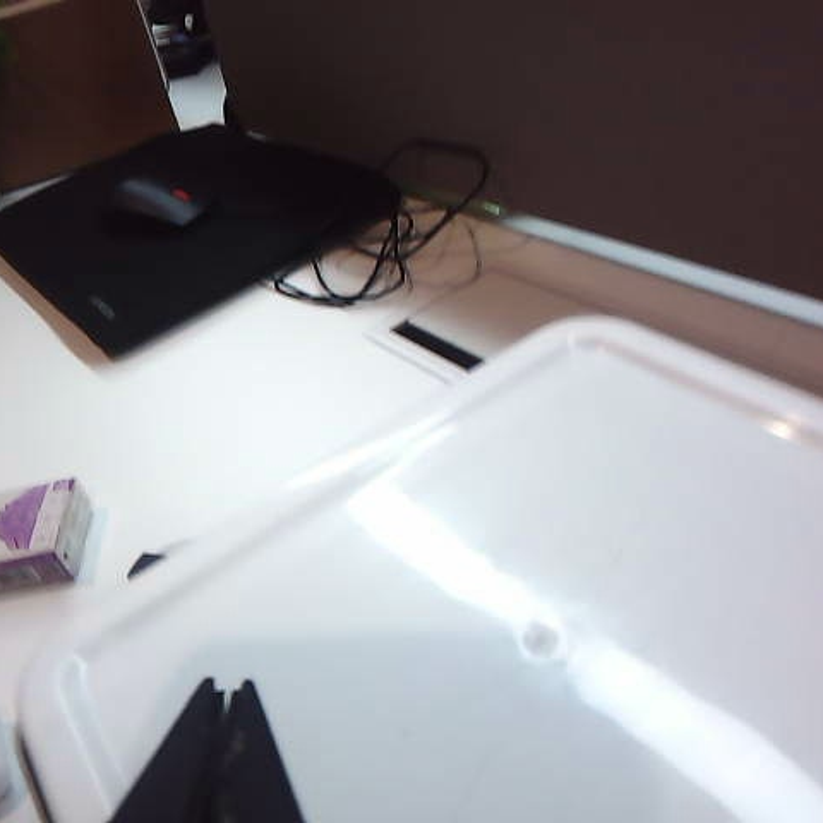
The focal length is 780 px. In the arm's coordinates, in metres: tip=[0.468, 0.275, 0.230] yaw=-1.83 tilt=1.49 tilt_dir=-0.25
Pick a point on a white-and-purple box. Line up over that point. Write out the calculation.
White-and-purple box: pixel (21, 539)
Where the gripper would land: below the picture
Gap right in the picture: about -0.170 m
Gap up in the picture: about 0.219 m
Picture right, in the arm's axes = (cos(yaw), sin(yaw)) = (cos(-1.83), sin(-1.83)) = (-0.256, -0.967)
Picture up, in the arm's axes = (-sin(yaw), cos(yaw)) = (0.967, -0.256)
Move = gap right * picture right + gap up * picture up = -0.170 * (-0.256, -0.967) + 0.219 * (0.967, -0.256) = (0.255, 0.108) m
Goal = tip + move = (0.468, 0.275) + (0.255, 0.108) = (0.723, 0.383) m
Distance to move = sqrt(0.255^2 + 0.108^2) = 0.277 m
Lined up before the move (within 0.02 m)? 0.277 >= 0.02, so no
